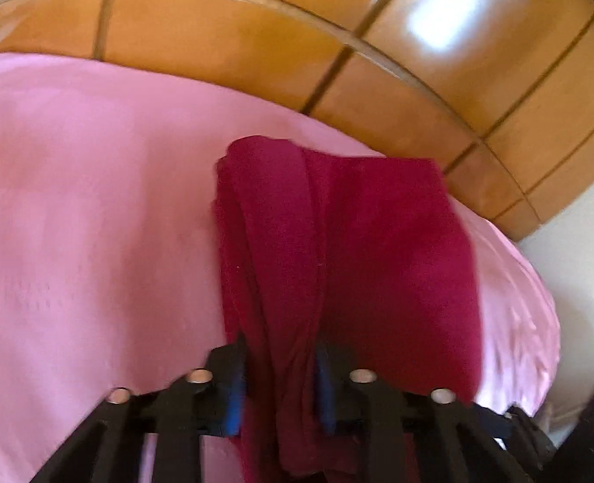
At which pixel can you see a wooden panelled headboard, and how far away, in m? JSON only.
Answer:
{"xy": [237, 43], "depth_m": 0.306}

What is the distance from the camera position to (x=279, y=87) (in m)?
0.38

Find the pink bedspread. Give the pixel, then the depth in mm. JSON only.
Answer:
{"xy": [63, 231], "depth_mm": 132}

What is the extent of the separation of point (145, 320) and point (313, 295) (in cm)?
10.1

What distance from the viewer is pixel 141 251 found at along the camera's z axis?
15.9 centimetres

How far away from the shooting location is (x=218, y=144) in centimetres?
26.2

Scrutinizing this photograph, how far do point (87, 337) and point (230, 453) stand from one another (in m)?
0.11

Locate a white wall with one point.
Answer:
[586, 239]

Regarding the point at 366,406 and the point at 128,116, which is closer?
the point at 366,406

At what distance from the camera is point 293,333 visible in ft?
0.41

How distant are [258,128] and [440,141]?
0.40 m

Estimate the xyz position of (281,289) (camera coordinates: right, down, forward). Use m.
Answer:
(-0.008, 0.023, 0.131)

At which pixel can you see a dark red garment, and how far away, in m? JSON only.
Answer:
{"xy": [346, 252], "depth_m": 0.184}

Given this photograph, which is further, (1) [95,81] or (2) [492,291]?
(2) [492,291]

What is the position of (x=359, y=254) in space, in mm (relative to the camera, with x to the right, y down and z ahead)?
(45, 9, 189)

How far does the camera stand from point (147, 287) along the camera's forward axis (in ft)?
0.49

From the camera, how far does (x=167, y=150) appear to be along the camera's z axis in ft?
0.73

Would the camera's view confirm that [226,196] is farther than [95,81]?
No

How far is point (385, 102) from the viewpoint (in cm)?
41.3

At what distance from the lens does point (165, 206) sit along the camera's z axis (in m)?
0.19

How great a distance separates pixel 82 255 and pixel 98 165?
0.290 ft
